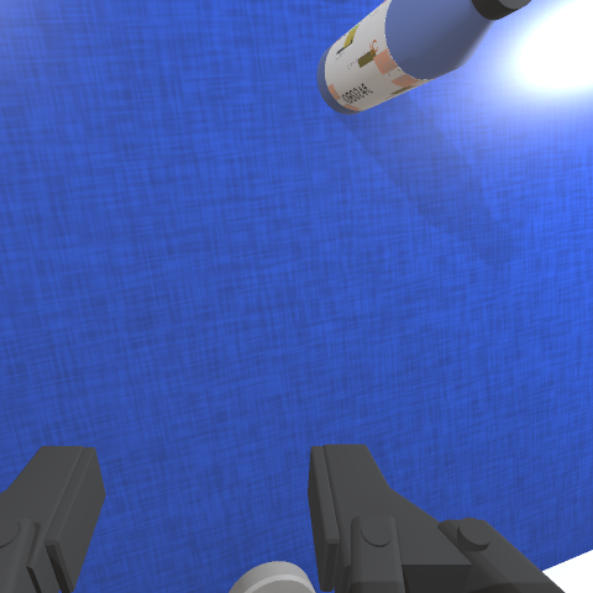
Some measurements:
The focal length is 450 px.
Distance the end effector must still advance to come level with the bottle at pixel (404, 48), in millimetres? 236 mm.
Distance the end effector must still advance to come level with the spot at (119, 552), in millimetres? 175 mm.
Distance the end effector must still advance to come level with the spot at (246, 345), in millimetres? 259 mm.
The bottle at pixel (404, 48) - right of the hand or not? Yes.
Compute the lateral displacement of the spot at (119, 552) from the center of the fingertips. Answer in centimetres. Left: 10.3 cm.
